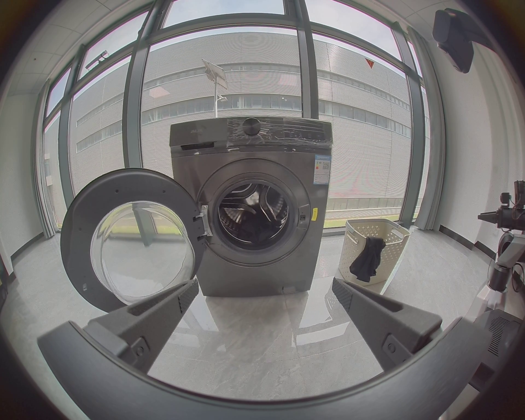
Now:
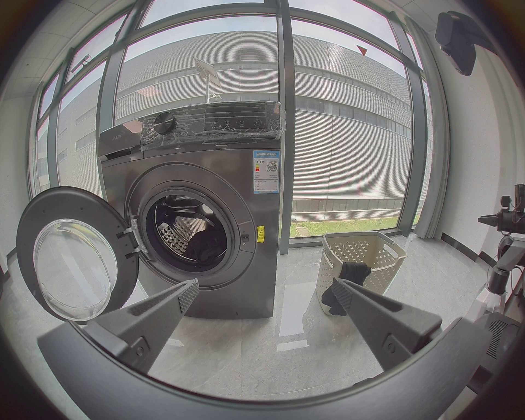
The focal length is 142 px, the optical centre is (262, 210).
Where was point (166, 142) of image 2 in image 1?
[252, 142]
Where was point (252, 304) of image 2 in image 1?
[297, 277]
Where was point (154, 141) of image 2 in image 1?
[241, 140]
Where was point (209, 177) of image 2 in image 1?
[283, 171]
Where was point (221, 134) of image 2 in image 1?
[296, 141]
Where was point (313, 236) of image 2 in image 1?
[325, 228]
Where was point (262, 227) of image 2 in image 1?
[316, 209]
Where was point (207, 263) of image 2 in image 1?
[264, 242]
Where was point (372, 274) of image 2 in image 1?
[386, 248]
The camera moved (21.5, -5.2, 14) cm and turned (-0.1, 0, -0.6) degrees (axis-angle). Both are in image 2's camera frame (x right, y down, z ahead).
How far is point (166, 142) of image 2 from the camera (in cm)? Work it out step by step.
In image 1: (252, 142)
Lens distortion: too large to triangulate
Estimated depth ≈ 30.1 cm
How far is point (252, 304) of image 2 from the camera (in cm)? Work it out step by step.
In image 1: (297, 277)
Lens distortion: too large to triangulate
Estimated depth ≈ 52.7 cm
